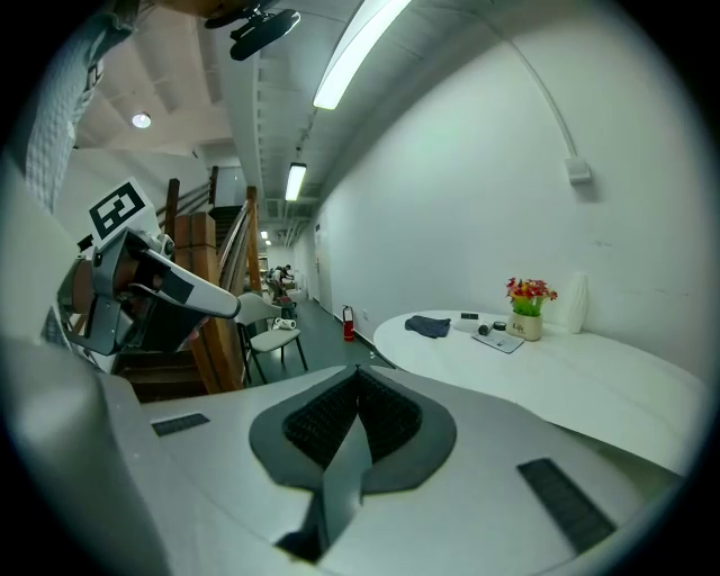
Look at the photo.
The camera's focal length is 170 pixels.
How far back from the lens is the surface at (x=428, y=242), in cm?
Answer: 102.4 cm
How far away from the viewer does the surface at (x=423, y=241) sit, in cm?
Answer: 105.7 cm
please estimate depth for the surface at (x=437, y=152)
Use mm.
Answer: 825 mm
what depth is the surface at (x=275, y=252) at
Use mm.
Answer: 4903 mm
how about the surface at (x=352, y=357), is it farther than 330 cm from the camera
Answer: no
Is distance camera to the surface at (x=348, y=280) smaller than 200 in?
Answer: yes
